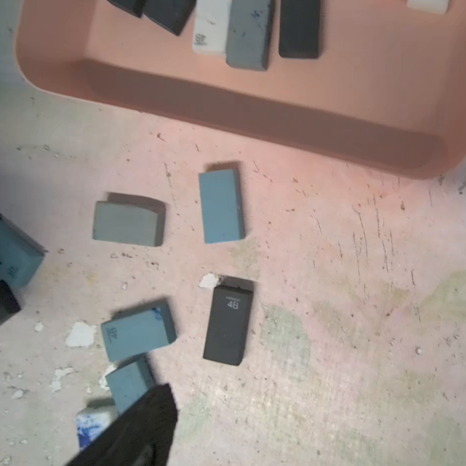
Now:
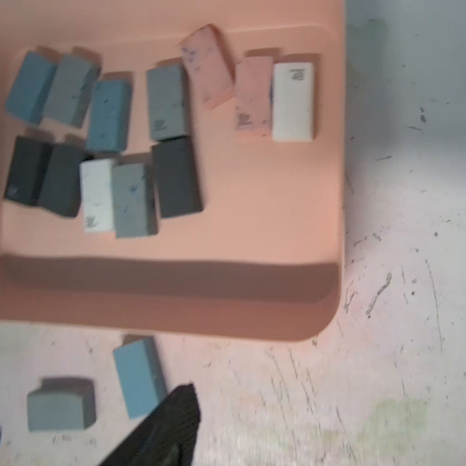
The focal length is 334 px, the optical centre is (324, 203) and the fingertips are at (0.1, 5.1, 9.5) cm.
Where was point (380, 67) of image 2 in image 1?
out of view
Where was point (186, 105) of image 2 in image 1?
out of view
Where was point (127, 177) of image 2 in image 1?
[251, 2]
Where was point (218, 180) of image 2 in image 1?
[339, 30]
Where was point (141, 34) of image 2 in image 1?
out of view
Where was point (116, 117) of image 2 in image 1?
out of view
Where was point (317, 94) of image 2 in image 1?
out of view
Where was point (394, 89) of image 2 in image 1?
out of view
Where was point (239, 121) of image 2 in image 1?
out of view
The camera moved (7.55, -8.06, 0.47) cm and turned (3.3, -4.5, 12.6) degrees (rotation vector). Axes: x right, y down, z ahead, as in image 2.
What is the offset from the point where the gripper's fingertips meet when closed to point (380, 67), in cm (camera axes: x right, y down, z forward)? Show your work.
Same point in image 1: out of view, so can't triangulate
Depth: about 21.1 cm
Right of the camera: about 3.5 cm
Down from the camera: about -8.0 cm
Offset = (right, down, depth) - fingertips = (3.5, -8.0, 21.1) - (0.1, 5.1, 9.5) = (3.4, -13.1, 11.6) cm
Would the fingertips close on that exact spot? no
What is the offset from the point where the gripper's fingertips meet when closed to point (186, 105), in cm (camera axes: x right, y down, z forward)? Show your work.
Same point in image 1: out of view, so can't triangulate
Depth: about 22.2 cm
Right of the camera: about -9.2 cm
Down from the camera: about -6.1 cm
Offset = (right, down, depth) - fingertips = (-9.2, -6.1, 22.2) - (0.1, 5.1, 9.5) = (-9.3, -11.2, 12.7) cm
Would the fingertips close on that exact spot? no
